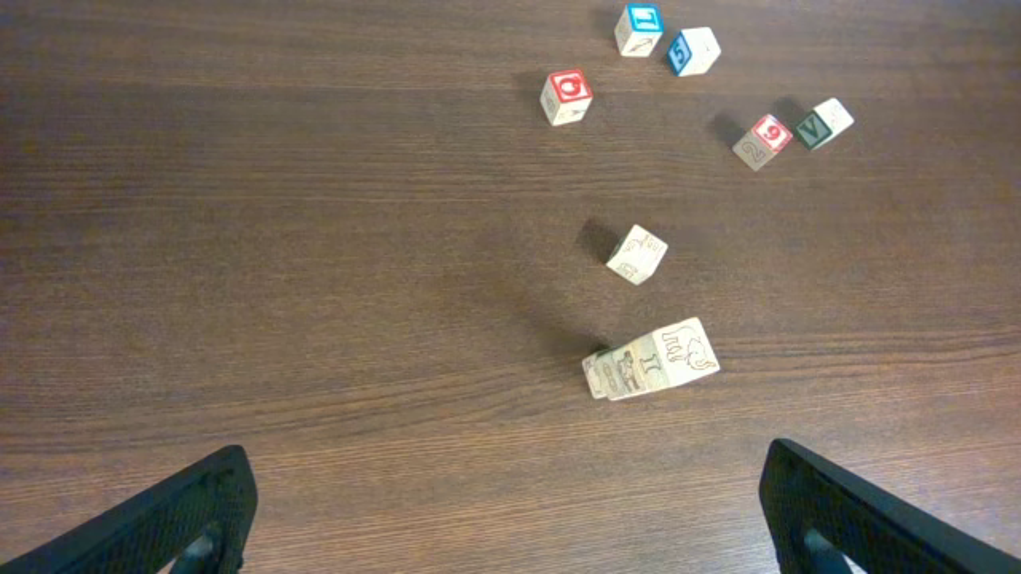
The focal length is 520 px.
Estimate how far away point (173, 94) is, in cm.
39.2
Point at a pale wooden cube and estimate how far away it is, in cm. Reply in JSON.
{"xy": [756, 149], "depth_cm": 45.7}
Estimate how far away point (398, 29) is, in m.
0.448
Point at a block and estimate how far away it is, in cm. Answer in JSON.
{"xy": [565, 98], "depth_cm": 42.1}
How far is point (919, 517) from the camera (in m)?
0.065
